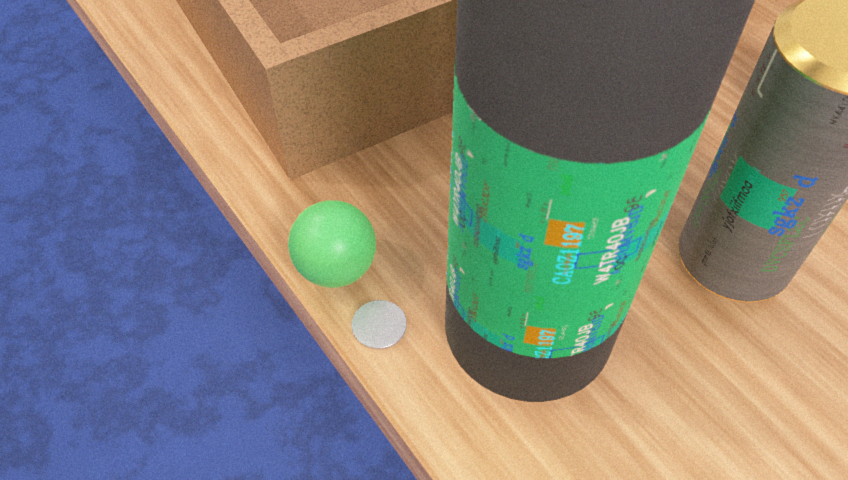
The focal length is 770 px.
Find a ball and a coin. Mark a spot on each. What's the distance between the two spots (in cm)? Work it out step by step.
Ball: at (332, 244), depth ≈ 33.1 cm
Coin: at (379, 324), depth ≈ 34.6 cm
Gap in the image plane ≈ 4.1 cm
Depth gap = 34.6 - 33.1 = 1.5 cm
Straight-line distance = √(gap in the image plane² + depth gap²) = √(4.1² + 1.5²) = 4.4 cm
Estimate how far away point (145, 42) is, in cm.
46.5
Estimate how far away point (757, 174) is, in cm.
29.4
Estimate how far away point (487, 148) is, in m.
0.22
